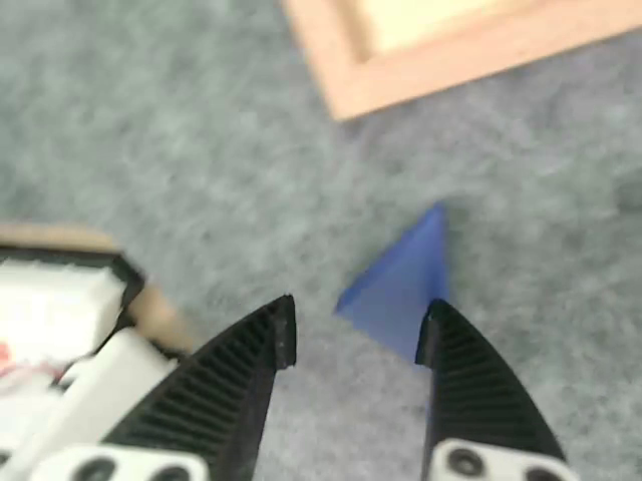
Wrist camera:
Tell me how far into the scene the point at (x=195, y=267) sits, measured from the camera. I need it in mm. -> 150 mm
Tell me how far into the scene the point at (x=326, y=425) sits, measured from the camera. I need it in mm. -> 181 mm
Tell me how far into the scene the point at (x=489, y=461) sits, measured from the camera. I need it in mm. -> 73 mm
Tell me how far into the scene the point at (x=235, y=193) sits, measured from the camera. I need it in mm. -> 131 mm
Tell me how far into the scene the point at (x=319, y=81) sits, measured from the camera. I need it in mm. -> 108 mm
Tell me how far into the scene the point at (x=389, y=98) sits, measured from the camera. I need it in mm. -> 97 mm
